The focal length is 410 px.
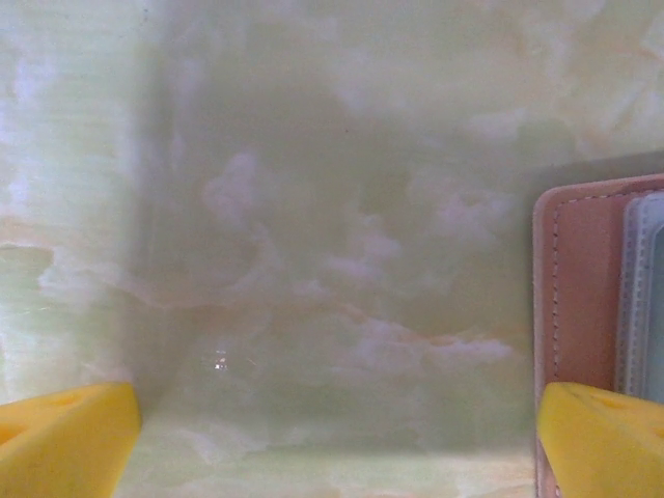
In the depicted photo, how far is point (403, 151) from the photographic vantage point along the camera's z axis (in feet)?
0.27

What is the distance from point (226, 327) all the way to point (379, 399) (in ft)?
0.13

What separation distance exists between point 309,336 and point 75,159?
0.06 meters

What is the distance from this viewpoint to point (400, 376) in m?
0.09

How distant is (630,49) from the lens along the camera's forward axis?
0.264ft

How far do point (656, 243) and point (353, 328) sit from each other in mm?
64

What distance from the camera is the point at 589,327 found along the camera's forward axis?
0.289ft

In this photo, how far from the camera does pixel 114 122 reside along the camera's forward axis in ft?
0.27

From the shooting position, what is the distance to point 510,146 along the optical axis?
8.4 cm

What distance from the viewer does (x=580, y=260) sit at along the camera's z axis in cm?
8.6

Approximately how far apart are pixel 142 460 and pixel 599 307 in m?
0.11

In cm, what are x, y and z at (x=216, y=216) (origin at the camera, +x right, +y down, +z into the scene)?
(-2.4, -0.7, 8.5)

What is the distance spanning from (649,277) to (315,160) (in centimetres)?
7.2

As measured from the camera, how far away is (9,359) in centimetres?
9.1

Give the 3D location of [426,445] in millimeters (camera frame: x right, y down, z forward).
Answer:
(23, 47, 97)

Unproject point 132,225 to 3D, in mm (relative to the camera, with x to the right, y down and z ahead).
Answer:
(-42, -5, 85)

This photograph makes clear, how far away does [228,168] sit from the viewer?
84 mm

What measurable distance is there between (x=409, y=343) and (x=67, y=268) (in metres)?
0.08
